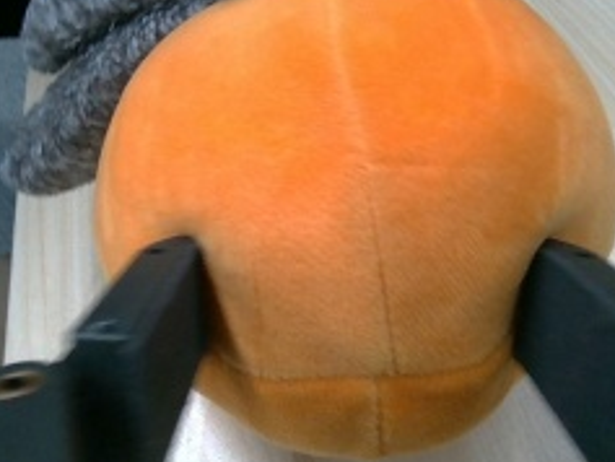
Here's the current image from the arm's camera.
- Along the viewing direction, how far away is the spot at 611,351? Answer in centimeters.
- Around 7.1 cm.
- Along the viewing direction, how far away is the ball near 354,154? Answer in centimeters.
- Around 7.9 cm.
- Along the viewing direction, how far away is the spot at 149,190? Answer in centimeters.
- Around 9.1 cm.
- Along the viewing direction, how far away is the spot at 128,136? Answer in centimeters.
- Around 9.6 cm.
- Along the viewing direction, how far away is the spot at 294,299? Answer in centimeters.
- Around 8.3 cm.
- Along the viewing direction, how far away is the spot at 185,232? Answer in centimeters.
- Around 8.8 cm.
